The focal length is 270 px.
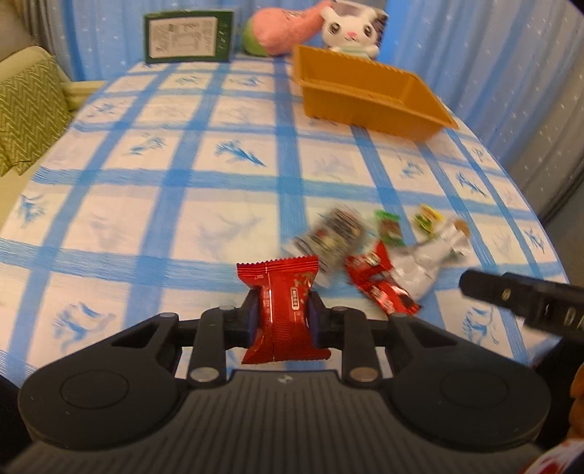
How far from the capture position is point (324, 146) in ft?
1.13

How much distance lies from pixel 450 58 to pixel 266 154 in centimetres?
82.4

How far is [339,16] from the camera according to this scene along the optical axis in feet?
1.51

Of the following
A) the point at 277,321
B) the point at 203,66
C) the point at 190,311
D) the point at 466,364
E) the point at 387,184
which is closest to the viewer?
the point at 466,364

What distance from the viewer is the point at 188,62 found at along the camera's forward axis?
19.51 inches

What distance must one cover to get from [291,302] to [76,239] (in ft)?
0.69

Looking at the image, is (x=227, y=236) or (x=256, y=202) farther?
(x=256, y=202)

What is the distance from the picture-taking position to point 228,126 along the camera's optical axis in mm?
341

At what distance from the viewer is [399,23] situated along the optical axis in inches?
24.93

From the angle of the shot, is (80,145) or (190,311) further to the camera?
(80,145)

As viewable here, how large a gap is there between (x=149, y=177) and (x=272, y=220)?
143mm

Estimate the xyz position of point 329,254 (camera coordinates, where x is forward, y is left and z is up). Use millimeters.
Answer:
(211, -35, -19)

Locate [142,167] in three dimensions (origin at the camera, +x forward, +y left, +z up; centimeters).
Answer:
(27.1, 15.9, 7.1)

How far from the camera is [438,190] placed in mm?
326

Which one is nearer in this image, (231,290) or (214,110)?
(231,290)

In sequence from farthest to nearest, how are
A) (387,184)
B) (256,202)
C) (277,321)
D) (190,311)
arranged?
(387,184), (256,202), (190,311), (277,321)

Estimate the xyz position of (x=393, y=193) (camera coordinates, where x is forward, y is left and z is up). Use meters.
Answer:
(0.306, -0.131, 0.044)

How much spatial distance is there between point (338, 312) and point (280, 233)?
145 millimetres

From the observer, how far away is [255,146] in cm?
32.1

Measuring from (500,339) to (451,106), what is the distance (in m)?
0.88

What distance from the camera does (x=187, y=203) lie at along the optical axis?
24.8 cm

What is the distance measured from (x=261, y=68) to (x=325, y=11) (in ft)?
0.71

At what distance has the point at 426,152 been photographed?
389 millimetres
